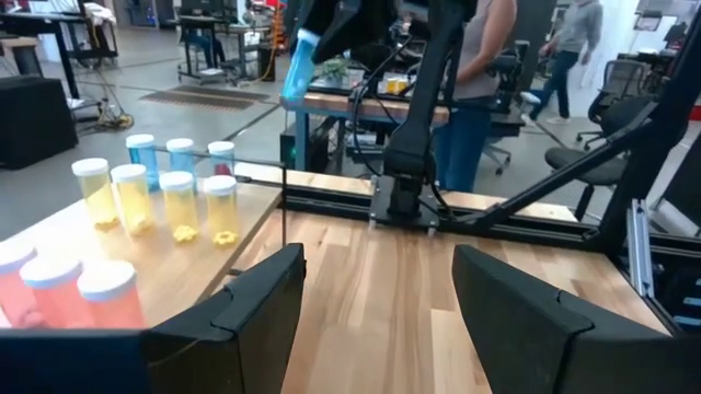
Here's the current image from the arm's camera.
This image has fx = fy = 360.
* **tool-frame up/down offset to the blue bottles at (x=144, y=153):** 0.027 m down.
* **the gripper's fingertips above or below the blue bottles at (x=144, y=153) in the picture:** Below.
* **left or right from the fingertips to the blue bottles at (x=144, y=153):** Left.
